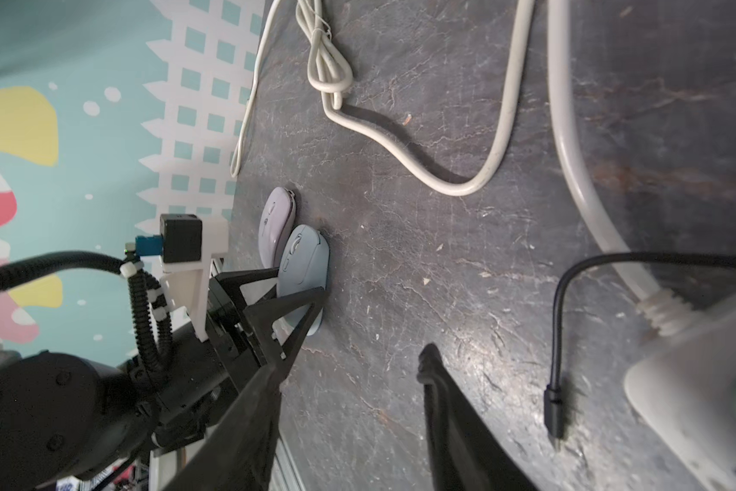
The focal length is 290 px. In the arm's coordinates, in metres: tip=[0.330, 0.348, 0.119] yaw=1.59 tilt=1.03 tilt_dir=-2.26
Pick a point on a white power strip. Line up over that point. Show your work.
White power strip: at (679, 384)
Spot straight below the gripper: (501, 340)
Error right in the image ≈ 0.068 m
Error up in the image ≈ 0.004 m
Image right, in the arm's axes = (cos(yaw), sin(yaw)) = (cos(1.59), sin(1.59)) = (-0.019, 1.000)
Image up, in the arm's axes = (-sin(yaw), cos(yaw)) = (-1.000, -0.019)
Move = error right × image right + error up × image up = 0.068 × (-0.019, 1.000) + 0.004 × (-1.000, -0.019) = (-0.005, 0.068) m
New position = tip + move = (0.330, 0.348) + (-0.005, 0.068) = (0.325, 0.416) m
Length of the move = √((-0.005)² + 0.068²) = 0.068 m
Lined up already (within 0.02 m)? 0.068 ≥ 0.02, so no
